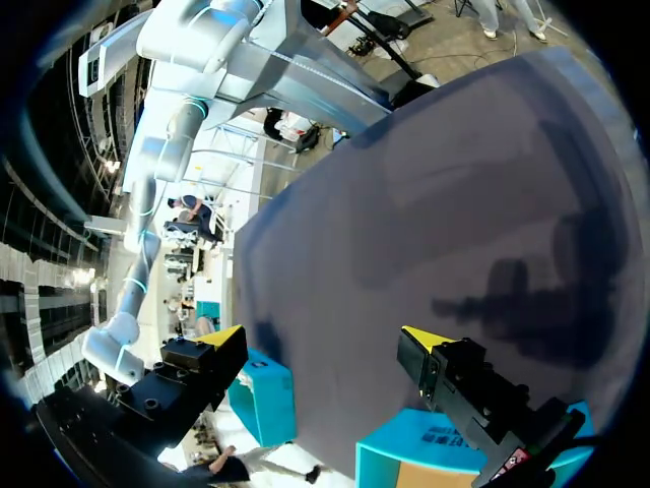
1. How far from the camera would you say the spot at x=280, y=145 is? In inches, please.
111.8 in
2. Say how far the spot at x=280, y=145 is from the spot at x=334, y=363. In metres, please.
3.027 m
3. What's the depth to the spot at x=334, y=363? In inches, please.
18.7 in
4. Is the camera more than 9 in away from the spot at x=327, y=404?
Yes
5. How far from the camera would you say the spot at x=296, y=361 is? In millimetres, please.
600 mm
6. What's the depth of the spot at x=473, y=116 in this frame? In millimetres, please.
272 mm
